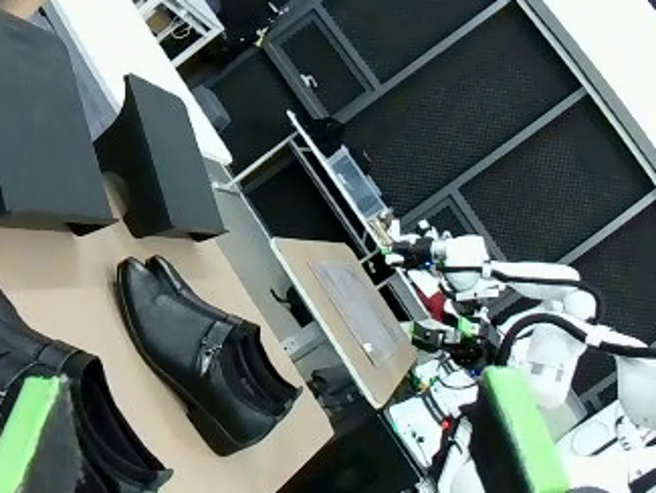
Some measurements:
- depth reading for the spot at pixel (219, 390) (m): 0.82
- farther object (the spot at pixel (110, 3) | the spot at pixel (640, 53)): spot at pixel (640, 53)
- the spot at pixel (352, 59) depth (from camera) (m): 4.95
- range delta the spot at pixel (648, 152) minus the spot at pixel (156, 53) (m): 2.22
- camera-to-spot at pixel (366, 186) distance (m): 4.67
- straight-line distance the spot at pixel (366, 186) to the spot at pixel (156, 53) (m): 2.77
